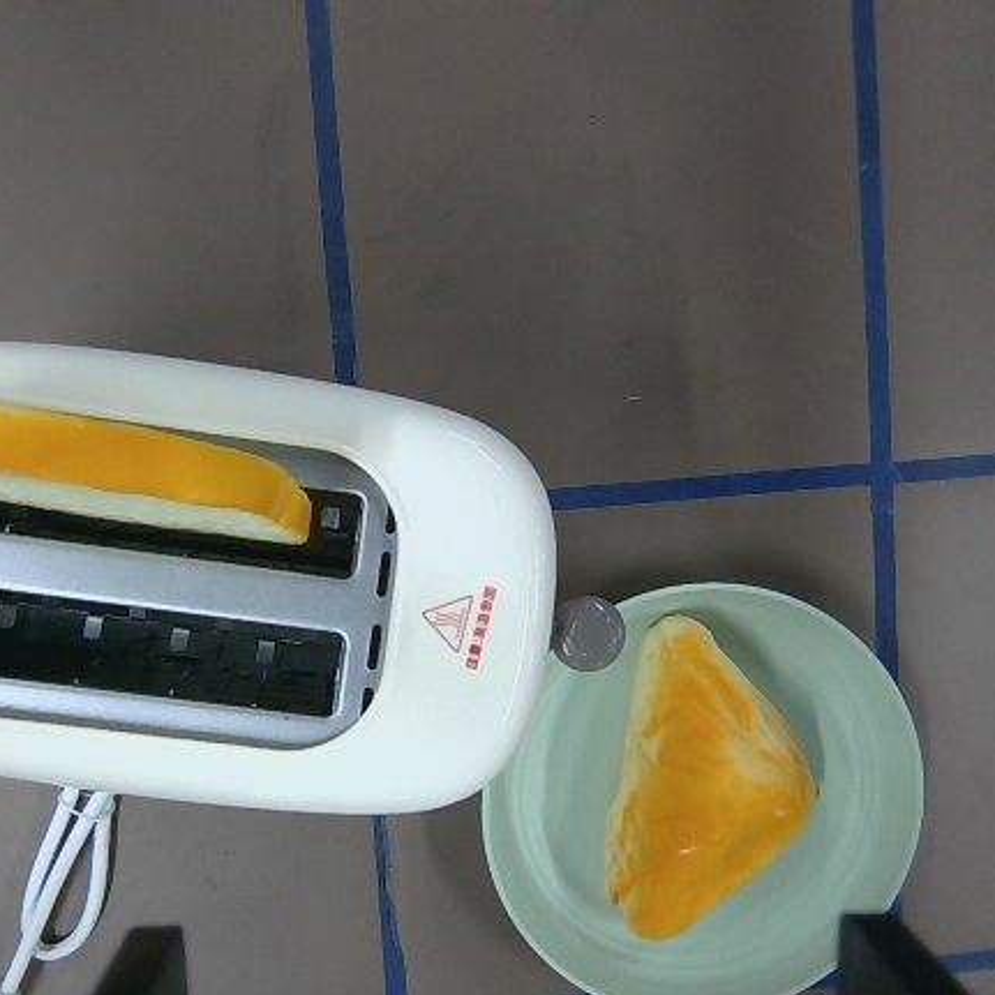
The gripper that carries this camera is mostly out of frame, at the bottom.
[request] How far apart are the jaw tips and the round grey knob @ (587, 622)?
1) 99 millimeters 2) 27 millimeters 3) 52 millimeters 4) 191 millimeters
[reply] 4)
